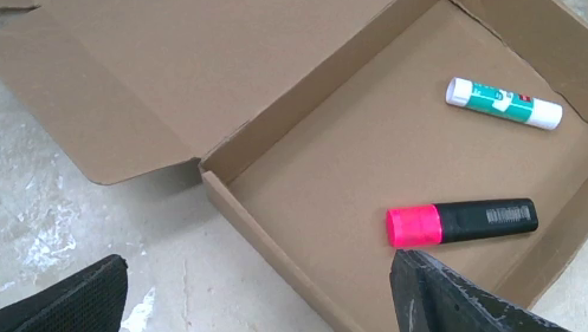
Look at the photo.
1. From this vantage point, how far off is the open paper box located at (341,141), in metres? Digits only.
0.364
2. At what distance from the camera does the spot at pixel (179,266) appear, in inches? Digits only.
12.8
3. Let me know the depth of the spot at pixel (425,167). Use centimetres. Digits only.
36.4
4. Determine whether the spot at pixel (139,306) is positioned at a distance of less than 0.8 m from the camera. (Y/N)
Y.
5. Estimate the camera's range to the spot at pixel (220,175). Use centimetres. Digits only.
32.0
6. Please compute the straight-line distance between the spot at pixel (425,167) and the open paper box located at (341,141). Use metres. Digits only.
0.063
